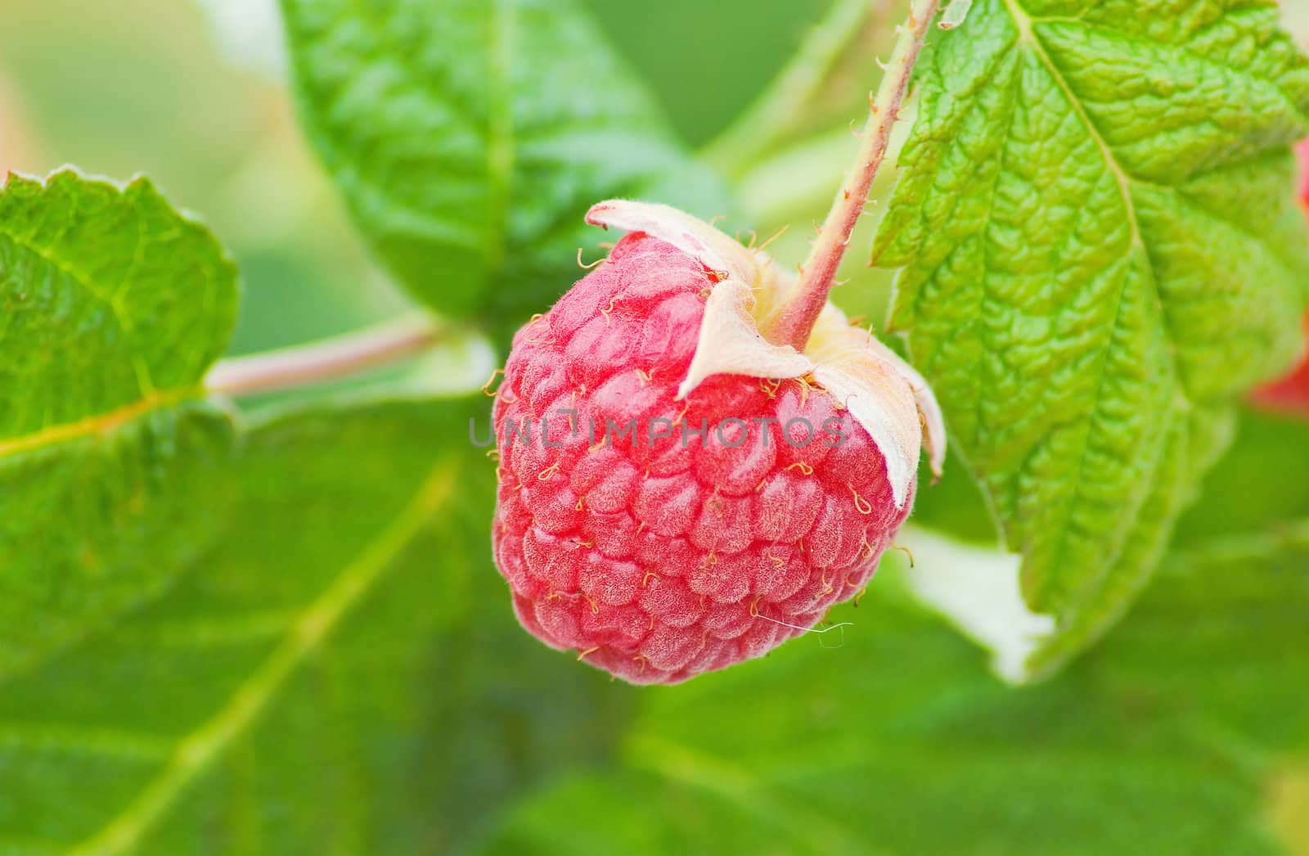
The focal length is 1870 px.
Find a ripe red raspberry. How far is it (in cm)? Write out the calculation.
Position in the image: (694, 466)
Edge pixels: (690, 218), (690, 674)
Span in pixels = 674 - 218 = 456 px
Real span: about 2.0 cm
Distance = focal length * real span / span in pixels = 1870 * 2.0 / 456 = 8.2 cm
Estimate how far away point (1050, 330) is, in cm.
9.0
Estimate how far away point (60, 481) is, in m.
0.10
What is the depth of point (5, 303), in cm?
9.3
